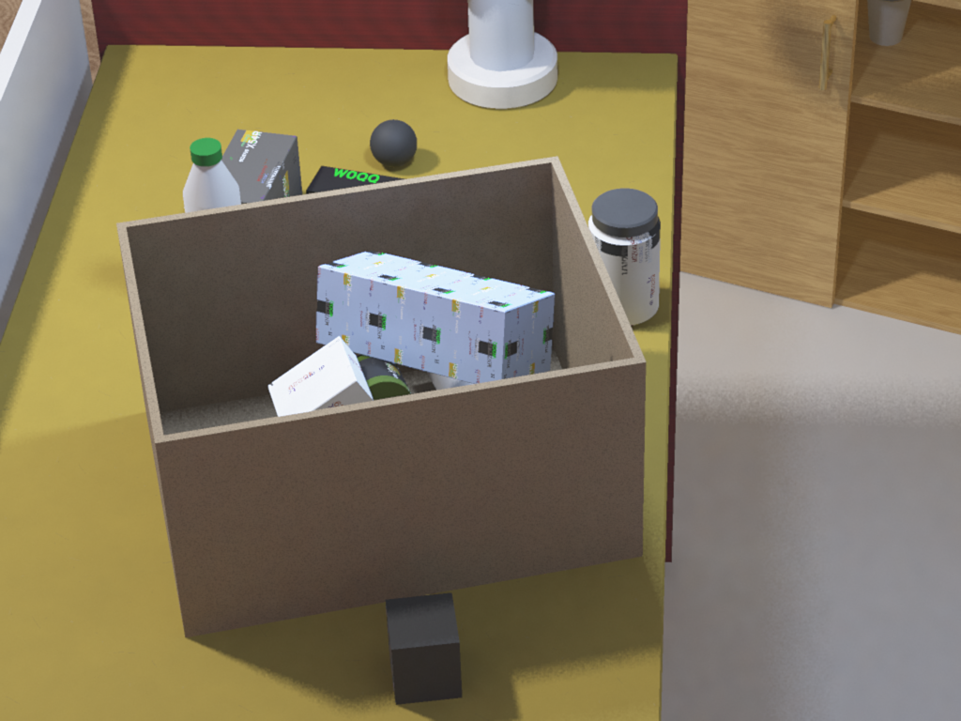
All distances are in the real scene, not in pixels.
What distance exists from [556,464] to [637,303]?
1.161 ft

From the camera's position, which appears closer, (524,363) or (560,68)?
(524,363)

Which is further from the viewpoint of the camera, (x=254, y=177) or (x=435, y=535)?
(x=254, y=177)

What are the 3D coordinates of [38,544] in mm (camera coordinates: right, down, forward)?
(-390, 163, 2136)

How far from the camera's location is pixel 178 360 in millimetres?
2230

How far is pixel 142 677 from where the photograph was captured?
2.010 m

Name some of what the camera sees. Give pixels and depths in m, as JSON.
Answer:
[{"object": "block", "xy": [423, 648], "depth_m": 1.940}]

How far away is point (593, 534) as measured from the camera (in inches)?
81.59

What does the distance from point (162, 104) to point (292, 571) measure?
2.677ft

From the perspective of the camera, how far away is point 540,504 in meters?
2.036

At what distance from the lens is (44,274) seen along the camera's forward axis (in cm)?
243.8

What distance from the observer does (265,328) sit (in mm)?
2229

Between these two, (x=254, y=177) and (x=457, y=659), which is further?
(x=254, y=177)

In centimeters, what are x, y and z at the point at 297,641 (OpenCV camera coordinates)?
(-15.4, 23.7, 203.6)

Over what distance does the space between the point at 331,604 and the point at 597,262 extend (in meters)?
0.369

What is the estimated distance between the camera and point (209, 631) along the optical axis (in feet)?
6.710

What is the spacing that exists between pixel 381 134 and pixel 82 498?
56.6 centimetres

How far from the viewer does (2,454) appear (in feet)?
7.314
